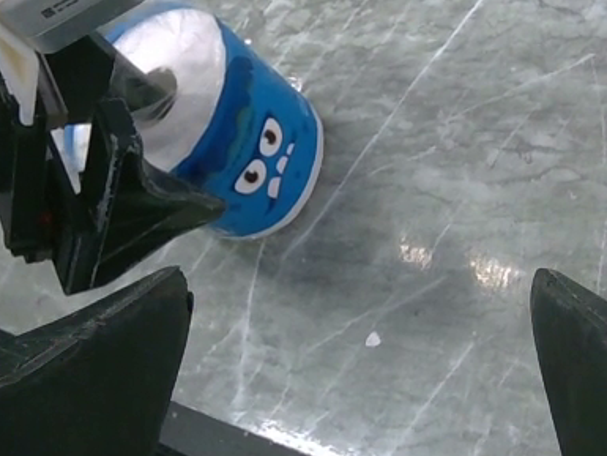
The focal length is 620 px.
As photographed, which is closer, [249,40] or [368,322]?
[368,322]

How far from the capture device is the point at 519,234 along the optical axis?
332 mm

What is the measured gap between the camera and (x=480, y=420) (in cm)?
31.6

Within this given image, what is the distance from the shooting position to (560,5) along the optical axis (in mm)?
357

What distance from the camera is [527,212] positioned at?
1.092 ft

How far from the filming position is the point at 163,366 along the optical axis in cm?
13.7

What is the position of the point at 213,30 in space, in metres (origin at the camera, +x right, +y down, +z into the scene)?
(-0.047, -0.103, 0.329)

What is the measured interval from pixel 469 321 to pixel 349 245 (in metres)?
0.088

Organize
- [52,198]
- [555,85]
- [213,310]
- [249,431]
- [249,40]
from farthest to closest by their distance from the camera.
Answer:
[249,40] → [213,310] → [249,431] → [555,85] → [52,198]

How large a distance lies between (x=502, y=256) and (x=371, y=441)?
124 millimetres

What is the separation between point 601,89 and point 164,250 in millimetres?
303

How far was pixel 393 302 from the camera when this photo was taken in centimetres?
35.6

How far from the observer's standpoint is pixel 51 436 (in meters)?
0.095

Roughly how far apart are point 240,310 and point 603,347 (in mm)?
322

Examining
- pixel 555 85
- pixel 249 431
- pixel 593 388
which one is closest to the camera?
pixel 593 388

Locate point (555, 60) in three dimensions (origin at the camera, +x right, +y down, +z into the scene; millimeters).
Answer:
(149, -99, 349)

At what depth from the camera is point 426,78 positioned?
0.386 m

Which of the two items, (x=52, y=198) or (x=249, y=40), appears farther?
(x=249, y=40)

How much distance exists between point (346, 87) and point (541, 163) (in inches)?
5.61

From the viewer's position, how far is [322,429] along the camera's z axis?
0.356 meters

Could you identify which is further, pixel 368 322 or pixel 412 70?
pixel 412 70

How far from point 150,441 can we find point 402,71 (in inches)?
12.46

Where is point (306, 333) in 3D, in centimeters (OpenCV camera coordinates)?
(0.3, 6.3, 37.6)
